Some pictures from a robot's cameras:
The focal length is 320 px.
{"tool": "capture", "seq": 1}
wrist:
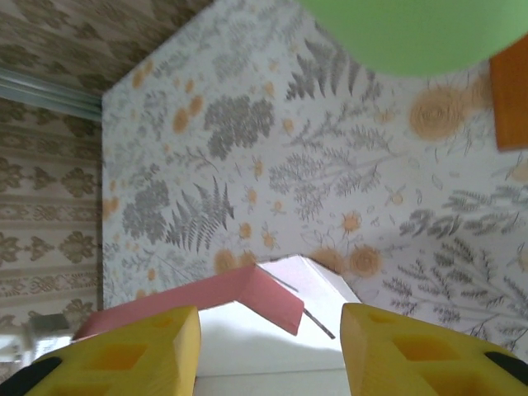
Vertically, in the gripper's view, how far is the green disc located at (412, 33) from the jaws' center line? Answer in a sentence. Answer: It's 0.076 m up.
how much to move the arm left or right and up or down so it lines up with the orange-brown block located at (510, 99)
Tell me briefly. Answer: About 0.170 m to the right and 0.040 m up.
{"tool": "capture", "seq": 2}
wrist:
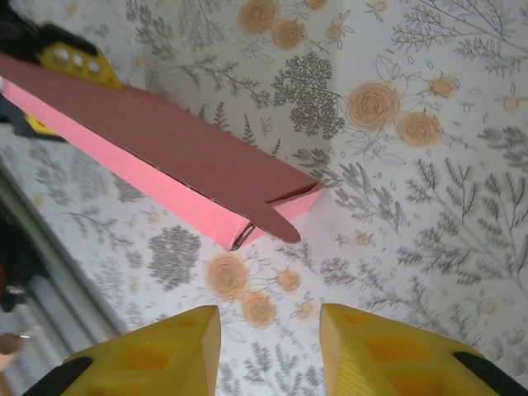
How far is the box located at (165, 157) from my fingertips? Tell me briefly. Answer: Roughly 0.103 m.
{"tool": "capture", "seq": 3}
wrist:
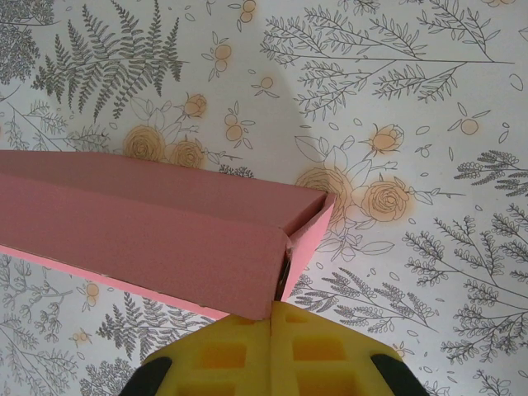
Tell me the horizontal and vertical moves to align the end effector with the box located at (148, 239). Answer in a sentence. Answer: Correction is 0.036 m to the left and 0.020 m up.
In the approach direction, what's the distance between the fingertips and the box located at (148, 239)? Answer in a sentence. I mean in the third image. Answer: It's 0.012 m.
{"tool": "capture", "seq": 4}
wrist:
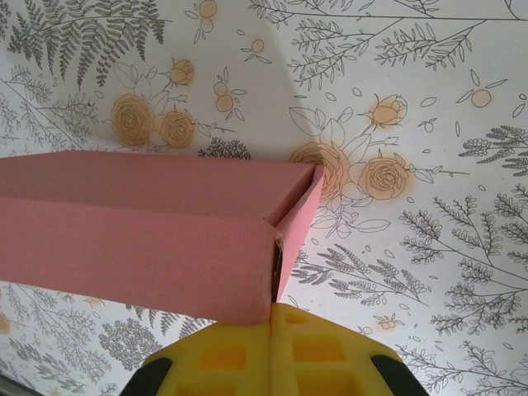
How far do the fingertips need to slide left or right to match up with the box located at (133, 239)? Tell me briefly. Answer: 0.038 m to the left.
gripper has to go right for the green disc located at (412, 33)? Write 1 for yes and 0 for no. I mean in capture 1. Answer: 1
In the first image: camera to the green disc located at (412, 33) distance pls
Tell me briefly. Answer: Depth: 0.096 m.
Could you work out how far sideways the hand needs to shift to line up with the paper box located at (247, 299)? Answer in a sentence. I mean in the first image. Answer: I'd say 0.010 m to the left.
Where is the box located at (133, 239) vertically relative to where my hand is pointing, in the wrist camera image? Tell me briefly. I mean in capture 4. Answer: A correction of 0.024 m up.
